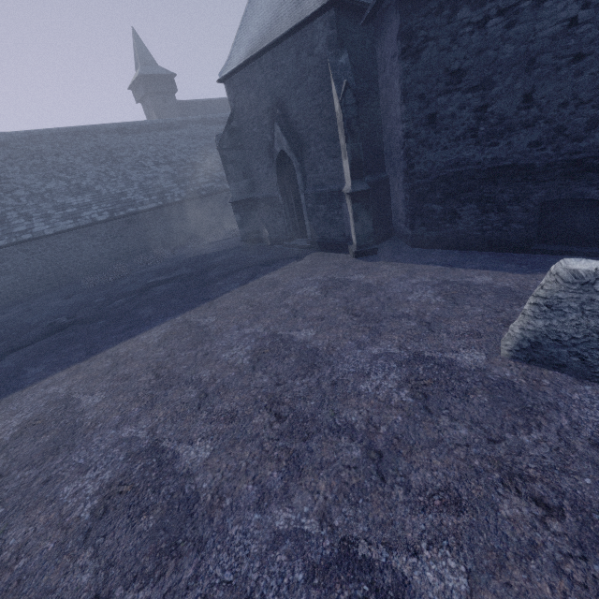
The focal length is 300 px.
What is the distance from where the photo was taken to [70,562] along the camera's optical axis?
11.3 ft

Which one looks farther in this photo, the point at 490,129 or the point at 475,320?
the point at 490,129

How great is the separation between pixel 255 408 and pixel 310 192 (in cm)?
966

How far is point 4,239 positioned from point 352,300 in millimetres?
18825

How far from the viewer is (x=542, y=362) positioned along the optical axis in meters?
4.59

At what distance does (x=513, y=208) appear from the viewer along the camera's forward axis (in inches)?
320

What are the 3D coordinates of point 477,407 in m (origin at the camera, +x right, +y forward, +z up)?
(2.50, 4.20, -1.52)

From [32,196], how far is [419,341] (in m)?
22.5

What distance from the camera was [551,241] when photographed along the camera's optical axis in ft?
26.9

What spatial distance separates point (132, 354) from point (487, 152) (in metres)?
10.8

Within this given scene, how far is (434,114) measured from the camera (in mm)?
8523

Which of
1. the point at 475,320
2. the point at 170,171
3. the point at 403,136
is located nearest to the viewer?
the point at 475,320

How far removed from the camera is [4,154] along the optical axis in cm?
1844

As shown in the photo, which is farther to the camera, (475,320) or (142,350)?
(142,350)

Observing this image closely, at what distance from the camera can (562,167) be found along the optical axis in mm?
7105

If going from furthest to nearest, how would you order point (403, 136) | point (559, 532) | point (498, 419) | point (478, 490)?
point (403, 136)
point (498, 419)
point (478, 490)
point (559, 532)

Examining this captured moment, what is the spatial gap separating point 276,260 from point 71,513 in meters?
10.2

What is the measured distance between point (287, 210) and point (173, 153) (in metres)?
14.9

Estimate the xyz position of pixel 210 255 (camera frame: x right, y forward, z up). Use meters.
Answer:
(-4.96, 16.61, 2.47)

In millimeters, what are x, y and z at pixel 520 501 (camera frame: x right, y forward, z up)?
(2282, 3088, -2080)

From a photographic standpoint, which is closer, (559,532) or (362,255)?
(559,532)

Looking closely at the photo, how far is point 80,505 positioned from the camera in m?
4.09

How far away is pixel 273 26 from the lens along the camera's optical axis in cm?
1088
